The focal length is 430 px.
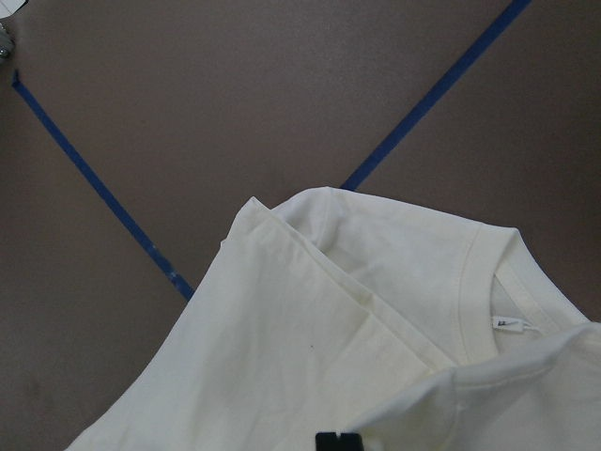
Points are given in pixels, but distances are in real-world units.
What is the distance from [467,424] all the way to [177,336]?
0.763ft

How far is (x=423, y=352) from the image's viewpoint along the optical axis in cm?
30.0

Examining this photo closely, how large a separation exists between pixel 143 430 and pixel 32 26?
0.423 meters

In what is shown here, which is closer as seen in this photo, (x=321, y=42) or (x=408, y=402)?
(x=408, y=402)

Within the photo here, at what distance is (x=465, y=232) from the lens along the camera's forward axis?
30.1 centimetres

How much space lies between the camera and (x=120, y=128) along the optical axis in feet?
1.335

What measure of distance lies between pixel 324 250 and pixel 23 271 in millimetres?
305

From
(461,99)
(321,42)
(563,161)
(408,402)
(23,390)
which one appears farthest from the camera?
(23,390)

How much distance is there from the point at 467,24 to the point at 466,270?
0.593 feet

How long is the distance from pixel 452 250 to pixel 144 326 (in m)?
0.258

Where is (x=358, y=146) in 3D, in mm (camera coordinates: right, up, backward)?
(43, 60, -333)

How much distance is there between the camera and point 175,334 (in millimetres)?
359

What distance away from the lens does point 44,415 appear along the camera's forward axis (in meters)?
0.392

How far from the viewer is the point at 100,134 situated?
1.356ft

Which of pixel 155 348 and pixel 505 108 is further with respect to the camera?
pixel 155 348

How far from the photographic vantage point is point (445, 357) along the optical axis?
0.294 metres

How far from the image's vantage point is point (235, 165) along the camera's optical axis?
1.195 feet

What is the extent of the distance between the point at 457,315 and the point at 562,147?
5.25 inches

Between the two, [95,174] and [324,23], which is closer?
[324,23]

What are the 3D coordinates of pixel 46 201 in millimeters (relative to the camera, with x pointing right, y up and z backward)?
(-249, 22, -423)

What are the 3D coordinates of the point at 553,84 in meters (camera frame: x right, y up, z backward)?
(0.173, 0.096, -0.298)

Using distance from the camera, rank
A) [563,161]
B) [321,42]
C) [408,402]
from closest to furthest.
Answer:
[408,402] → [563,161] → [321,42]

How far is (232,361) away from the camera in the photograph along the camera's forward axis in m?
0.341
